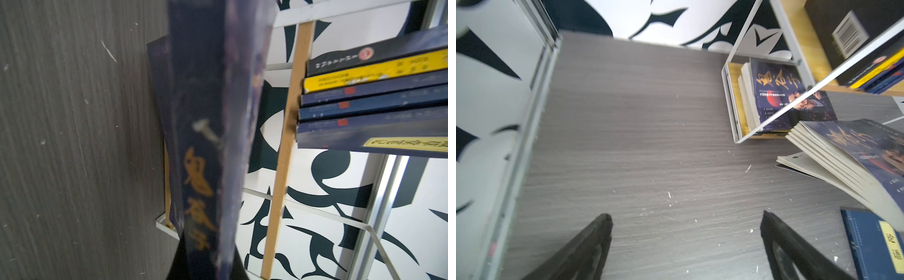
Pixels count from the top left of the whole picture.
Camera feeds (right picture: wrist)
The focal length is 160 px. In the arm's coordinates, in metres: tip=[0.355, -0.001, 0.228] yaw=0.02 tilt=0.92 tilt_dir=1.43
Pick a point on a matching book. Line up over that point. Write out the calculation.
Matching book: pixel (776, 92)
Going straight down, the gripper lands at: (660, 216)
Error right in the picture ≈ 0.225 m
Error up in the picture ≈ 0.223 m
Picture right, in the arm's axes = (cos(yaw), sin(yaw)) = (cos(0.02), sin(0.02)) = (1.000, 0.020)
Picture up, in the arm's axes = (-sin(yaw), cos(yaw)) = (-0.020, 1.000)
Move = error right × picture right + error up × picture up = 0.225 × (1.000, 0.020) + 0.223 × (-0.020, 1.000) = (0.221, 0.228) m
Target = tip + move = (0.355, -0.001) + (0.221, 0.228) = (0.576, 0.227) m
Distance to move = √(0.221² + 0.228²) = 0.318 m
Lined up already (within 0.02 m)? 0.318 ≥ 0.02, so no
